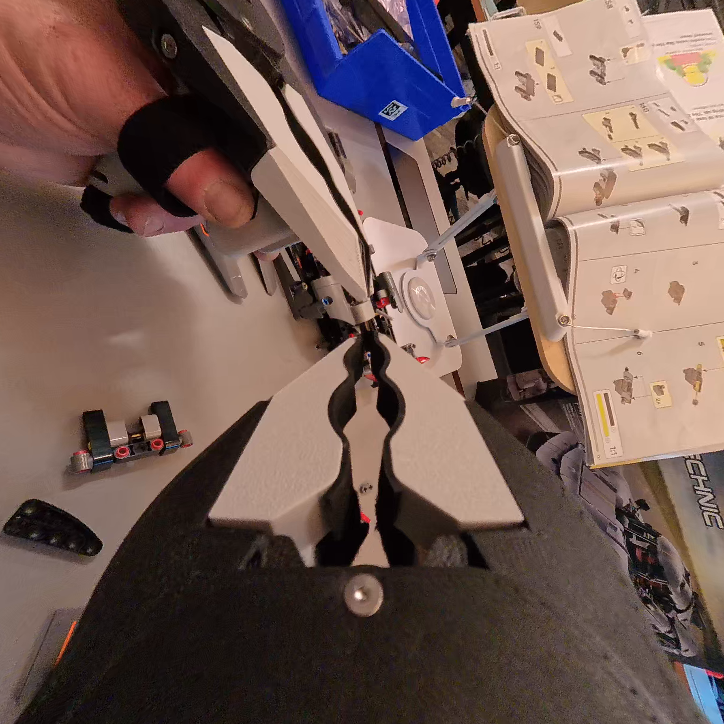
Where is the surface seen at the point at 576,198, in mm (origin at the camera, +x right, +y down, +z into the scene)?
(204, -154, 310)

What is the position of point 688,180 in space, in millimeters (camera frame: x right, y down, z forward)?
(323, -177, 321)

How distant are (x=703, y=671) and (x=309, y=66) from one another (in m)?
3.227

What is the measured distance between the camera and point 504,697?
1.53 inches

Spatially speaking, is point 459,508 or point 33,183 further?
point 33,183

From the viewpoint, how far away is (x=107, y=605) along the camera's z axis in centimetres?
5.1

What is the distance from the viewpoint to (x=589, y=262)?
11.78 inches

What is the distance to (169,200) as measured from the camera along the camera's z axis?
134mm

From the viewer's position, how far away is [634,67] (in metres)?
0.361

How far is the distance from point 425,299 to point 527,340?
0.724 meters

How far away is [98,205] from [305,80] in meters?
0.356

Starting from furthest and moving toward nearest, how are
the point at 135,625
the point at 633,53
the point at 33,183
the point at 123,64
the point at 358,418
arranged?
the point at 633,53 > the point at 358,418 > the point at 33,183 > the point at 123,64 > the point at 135,625

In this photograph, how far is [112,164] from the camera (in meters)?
0.161

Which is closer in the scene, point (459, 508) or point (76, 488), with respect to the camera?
point (459, 508)

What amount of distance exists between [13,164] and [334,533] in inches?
11.23

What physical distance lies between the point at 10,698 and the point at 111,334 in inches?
6.67

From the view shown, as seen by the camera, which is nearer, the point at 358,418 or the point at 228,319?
the point at 228,319

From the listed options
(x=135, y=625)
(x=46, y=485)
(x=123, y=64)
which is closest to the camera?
(x=135, y=625)

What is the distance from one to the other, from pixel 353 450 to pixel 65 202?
0.271 metres

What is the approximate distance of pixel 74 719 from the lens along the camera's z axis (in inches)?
1.49

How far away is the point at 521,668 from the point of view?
41 millimetres

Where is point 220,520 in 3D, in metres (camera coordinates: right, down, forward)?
(-0.027, 0.031, 0.063)

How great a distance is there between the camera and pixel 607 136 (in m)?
0.328
